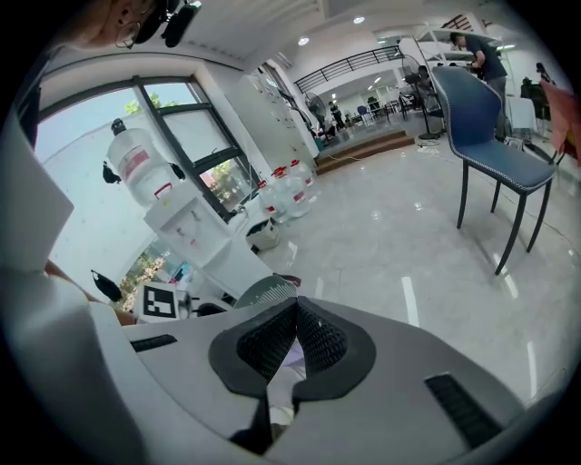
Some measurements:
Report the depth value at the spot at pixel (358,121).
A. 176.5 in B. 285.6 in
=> A
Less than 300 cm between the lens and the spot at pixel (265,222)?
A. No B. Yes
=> B
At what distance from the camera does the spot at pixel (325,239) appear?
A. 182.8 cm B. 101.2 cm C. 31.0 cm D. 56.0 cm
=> B
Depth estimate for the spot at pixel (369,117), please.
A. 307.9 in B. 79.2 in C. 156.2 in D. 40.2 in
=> C
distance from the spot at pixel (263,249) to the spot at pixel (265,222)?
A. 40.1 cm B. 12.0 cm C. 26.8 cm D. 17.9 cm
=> C
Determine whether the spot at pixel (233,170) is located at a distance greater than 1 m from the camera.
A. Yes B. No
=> A
